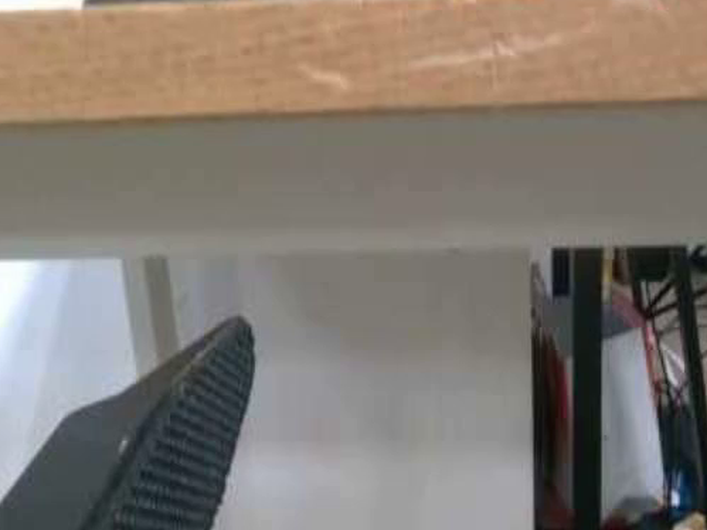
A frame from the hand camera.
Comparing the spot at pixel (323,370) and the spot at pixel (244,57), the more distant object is the spot at pixel (323,370).
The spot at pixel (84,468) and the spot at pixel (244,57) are 0.096m apart.
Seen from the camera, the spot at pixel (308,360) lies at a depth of 0.890m.
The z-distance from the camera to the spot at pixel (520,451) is 0.859m.
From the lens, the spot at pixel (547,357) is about 1.099m away.
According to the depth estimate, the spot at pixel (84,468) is 0.087m from the camera.
